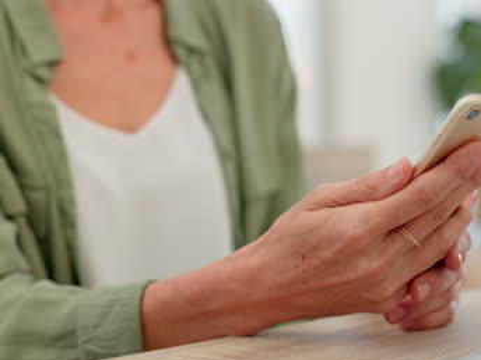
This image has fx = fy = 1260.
- estimated depth of the smartphone near column 476, row 126 (inches): 31.7
- est. distance the smartphone near column 476, row 126 to the white top near column 147, row 194 (inches): 17.9
- camera range to the white top near column 147, row 194 (inches): 46.2
